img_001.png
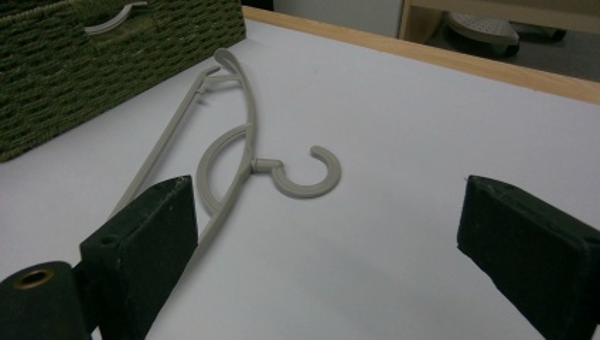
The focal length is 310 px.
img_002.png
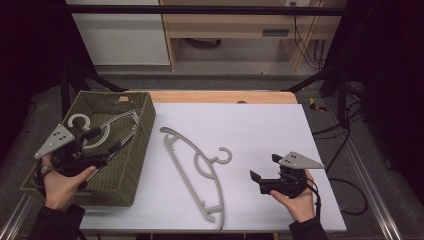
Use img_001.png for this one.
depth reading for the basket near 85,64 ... 351 millimeters
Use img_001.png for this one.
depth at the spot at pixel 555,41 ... 1630 millimeters
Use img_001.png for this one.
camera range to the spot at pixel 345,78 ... 403 millimeters
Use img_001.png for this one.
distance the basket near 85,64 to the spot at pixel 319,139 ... 282 millimeters
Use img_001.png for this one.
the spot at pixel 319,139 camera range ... 322 millimeters
